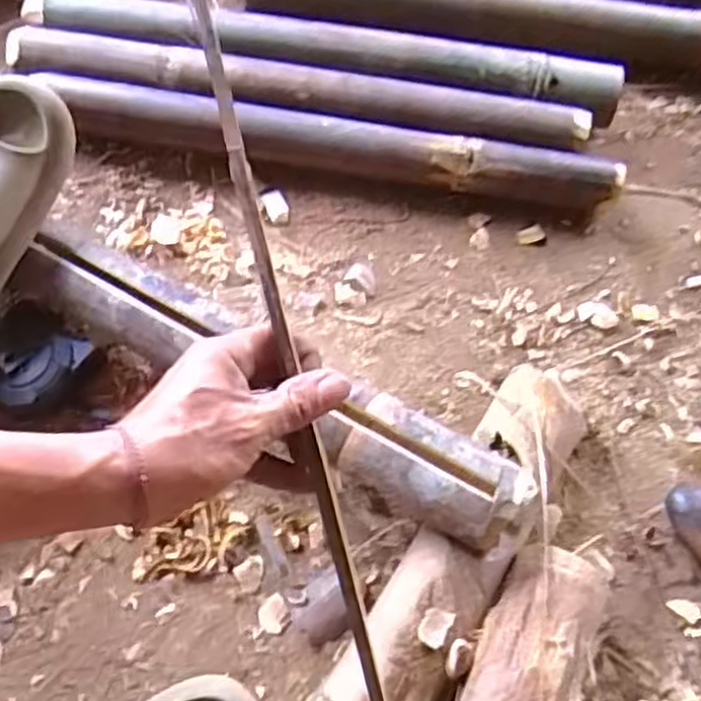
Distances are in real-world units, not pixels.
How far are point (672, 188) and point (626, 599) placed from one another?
16.15 inches

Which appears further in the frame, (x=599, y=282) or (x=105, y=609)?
(x=599, y=282)

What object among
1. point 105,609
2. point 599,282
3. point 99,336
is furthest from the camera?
point 599,282

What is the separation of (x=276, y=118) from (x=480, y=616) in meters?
0.463

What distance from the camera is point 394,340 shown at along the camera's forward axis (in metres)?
0.648

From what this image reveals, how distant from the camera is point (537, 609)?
50.5cm

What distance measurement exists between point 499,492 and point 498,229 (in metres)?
0.297

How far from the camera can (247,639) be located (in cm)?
54.1

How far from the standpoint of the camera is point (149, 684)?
526 millimetres

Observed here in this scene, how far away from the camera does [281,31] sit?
0.737 m

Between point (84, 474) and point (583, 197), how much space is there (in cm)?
53.3

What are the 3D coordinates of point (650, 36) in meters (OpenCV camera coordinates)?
(0.321, -0.336, 0.799)

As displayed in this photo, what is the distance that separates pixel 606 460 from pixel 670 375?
0.340ft

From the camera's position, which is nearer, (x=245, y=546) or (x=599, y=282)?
(x=245, y=546)

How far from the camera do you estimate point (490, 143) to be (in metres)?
0.694

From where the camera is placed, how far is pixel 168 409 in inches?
13.89

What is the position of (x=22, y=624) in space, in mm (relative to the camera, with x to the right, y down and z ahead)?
(-231, 192, 538)

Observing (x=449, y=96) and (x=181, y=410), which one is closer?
(x=181, y=410)

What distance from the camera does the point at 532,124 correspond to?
704 mm

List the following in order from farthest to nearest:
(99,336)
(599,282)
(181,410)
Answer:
(599,282), (99,336), (181,410)

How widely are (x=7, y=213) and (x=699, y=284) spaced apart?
1.966 ft

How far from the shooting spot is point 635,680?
0.546m

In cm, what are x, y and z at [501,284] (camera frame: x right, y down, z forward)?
(13.6, -6.0, 67.9)
